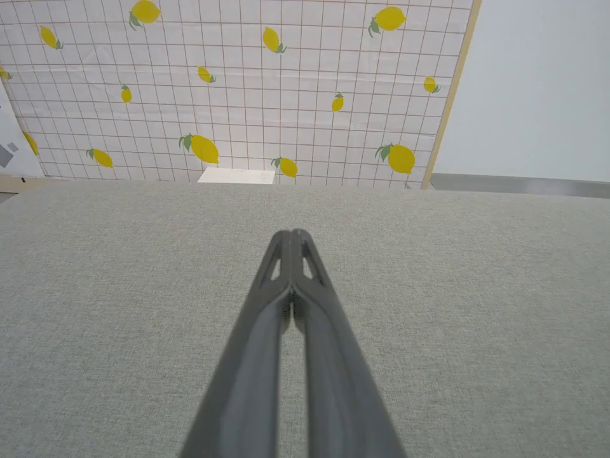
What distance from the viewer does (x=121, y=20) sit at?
73.4cm

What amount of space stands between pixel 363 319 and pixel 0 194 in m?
1.40

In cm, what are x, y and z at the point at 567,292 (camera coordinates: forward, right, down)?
(30.5, 24.5, 6.0)

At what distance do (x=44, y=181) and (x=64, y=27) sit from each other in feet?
1.76

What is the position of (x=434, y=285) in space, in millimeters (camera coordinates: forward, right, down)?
(302, 120, 53)

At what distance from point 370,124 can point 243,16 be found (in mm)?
436

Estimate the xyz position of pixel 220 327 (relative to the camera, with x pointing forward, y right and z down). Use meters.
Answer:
(0.251, -0.068, 0.080)

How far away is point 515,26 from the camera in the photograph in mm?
894

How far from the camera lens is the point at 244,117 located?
88.8 centimetres

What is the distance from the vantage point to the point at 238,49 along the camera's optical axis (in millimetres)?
782

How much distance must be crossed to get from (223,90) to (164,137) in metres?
0.25

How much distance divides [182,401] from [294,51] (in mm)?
819

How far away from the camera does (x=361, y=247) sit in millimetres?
343

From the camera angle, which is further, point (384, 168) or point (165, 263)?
point (384, 168)

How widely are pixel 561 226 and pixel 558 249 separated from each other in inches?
2.49

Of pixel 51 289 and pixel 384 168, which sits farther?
pixel 384 168

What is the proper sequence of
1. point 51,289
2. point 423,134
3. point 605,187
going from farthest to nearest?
point 605,187, point 423,134, point 51,289

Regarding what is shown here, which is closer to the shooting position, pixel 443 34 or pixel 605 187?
pixel 443 34

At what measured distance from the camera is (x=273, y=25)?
0.75 m

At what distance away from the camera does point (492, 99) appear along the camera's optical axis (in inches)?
40.21

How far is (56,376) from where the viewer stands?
0.21 metres

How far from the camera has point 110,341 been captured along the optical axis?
0.774 ft

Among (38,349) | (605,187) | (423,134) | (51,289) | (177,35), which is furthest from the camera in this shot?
(605,187)
